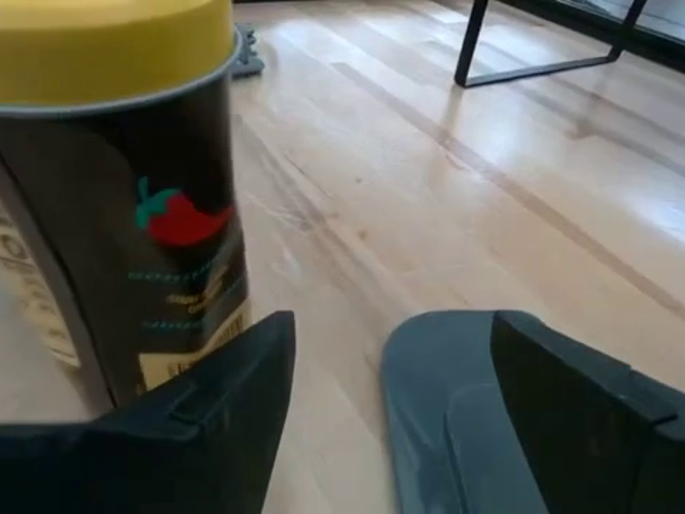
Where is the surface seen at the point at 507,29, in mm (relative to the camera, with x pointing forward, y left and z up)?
(462, -167, 229)

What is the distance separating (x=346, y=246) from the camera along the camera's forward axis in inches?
7.54

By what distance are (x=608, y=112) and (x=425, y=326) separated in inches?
10.53

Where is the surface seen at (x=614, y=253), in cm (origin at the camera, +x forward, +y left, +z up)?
(20.4, -12.2, 0.2)

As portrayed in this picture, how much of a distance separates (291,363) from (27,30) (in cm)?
7.0

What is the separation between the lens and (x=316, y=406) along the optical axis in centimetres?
13.7

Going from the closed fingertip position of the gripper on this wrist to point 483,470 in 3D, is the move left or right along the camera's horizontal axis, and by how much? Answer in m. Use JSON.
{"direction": "right", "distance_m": 0.023}

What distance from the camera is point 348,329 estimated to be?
0.523ft

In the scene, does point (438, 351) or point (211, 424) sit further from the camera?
point (438, 351)

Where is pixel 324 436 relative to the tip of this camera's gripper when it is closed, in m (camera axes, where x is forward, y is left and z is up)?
(0.022, 0.019, -0.032)

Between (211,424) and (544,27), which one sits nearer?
(211,424)

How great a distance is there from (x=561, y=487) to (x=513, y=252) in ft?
0.43

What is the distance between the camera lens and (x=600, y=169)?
0.26 metres

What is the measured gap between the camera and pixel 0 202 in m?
0.07

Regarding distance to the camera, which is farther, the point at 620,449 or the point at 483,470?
the point at 483,470

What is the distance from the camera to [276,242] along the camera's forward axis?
19.0 centimetres

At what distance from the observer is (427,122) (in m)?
0.28

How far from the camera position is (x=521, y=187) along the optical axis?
0.781 ft

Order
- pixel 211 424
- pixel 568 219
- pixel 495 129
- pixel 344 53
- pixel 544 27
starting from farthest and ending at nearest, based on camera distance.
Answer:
pixel 544 27 → pixel 344 53 → pixel 495 129 → pixel 568 219 → pixel 211 424

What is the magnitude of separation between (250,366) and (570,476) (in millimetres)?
57

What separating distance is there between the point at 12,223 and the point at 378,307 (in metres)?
0.12

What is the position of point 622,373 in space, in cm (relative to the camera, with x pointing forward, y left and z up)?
(7.2, -4.5, -1.8)

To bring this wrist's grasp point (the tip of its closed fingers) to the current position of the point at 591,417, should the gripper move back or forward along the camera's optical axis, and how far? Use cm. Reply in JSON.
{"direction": "back", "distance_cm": 3.8}

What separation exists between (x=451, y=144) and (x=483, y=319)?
0.14m

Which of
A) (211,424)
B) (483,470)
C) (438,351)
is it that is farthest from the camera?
(438,351)

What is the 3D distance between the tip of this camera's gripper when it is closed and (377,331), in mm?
52

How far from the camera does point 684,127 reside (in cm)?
32.0
